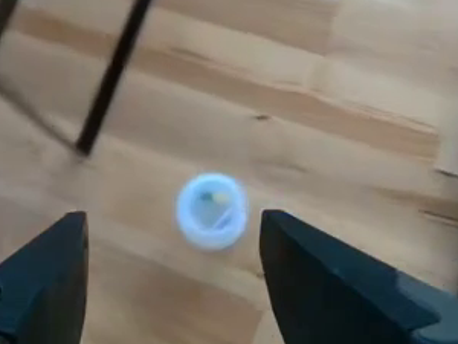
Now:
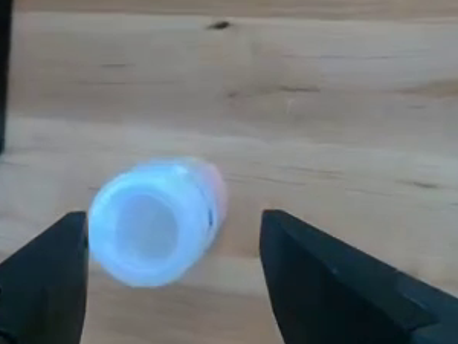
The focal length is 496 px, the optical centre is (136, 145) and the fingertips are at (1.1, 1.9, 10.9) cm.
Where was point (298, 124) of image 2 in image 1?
[296, 191]
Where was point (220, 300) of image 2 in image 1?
[219, 294]
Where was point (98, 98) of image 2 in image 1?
[168, 139]
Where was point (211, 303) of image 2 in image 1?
[212, 295]
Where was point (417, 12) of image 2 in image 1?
[380, 144]
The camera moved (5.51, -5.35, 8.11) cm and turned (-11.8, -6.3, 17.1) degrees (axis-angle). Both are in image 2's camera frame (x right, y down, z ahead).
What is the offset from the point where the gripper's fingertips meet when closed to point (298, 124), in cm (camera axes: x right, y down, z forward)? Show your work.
Match in image 1: (296, 191)
Lens distortion: small
With the camera's turn undone = (296, 191) rotated by (11.8, 6.3, -17.1) degrees = (352, 29)
Shift in y = 29 - 124 = -95 px
Pixels from centre = 29 - 145 = -116 px
Depth = (focal length · move down - pixels from centre · move ahead) / shift = (496 · (-5.35) - (-116) · 8.11) / (-95) = (-2653.6 - (-940.76)) / (-95) = -1712.84 / (-95) = 18.0 cm
Right of the camera = (x - centre x) · depth / focal length = (298 - 136) · 18.0 / 496 = 5.9 cm
Down from the camera = (y - centre y) · depth / focal length = (124 - 145) · 18.0 / 496 = -0.8 cm
From the fingertips = (right, down, depth) - fingertips = (5.9, -0.8, 18.0) - (1.1, 1.9, 10.9) = (4.8, -2.7, 7.1) cm
Would closing now pinch that exact spot? no
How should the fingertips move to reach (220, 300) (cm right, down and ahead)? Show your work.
Match in image 1: (219, 294)
Lens distortion: small
With the camera's turn undone = (219, 294) rotated by (11.8, 6.3, -17.1) degrees = (297, 153)
Shift in y = 153 - 300 = -147 px
Pixels from centre = 153 - 145 = 8 px
Depth = (focal length · move down - pixels from centre · move ahead) / shift = (496 · (-5.35) - 8 · 8.11) / (-147) = (-2653.6 - 64.88) / (-147) = -2718.48 / (-147) = 18.5 cm
Right of the camera = (x - centre x) · depth / focal length = (220 - 136) · 18.5 / 496 = 3.1 cm
Down from the camera = (y - centre y) · depth / focal length = (300 - 145) · 18.5 / 496 = 5.8 cm
From the fingertips = (right, down, depth) - fingertips = (3.1, 5.8, 18.5) - (1.1, 1.9, 10.9) = (2.0, 3.9, 7.6) cm
Would closing now pinch that exact spot? no
